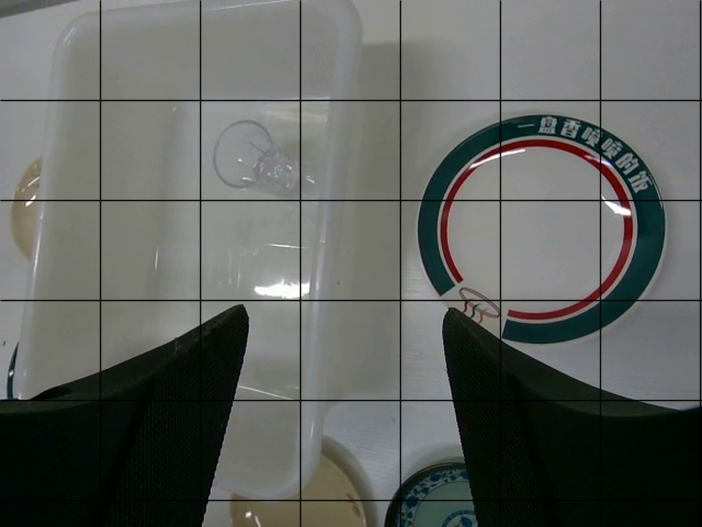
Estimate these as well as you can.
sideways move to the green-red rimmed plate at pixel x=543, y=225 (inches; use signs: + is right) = +6.5
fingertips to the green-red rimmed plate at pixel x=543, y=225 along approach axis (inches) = 7.3
